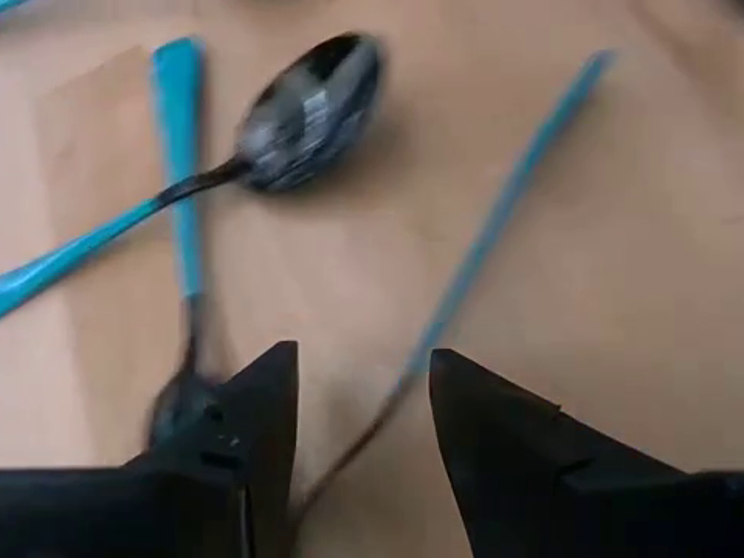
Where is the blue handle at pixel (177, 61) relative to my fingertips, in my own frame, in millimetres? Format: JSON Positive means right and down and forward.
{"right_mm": -62, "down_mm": -68, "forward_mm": 87}
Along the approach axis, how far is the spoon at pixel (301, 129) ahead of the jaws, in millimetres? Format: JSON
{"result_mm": 33}
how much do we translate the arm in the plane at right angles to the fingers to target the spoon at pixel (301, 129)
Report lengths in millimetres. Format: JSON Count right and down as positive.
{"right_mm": -18, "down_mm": -49}
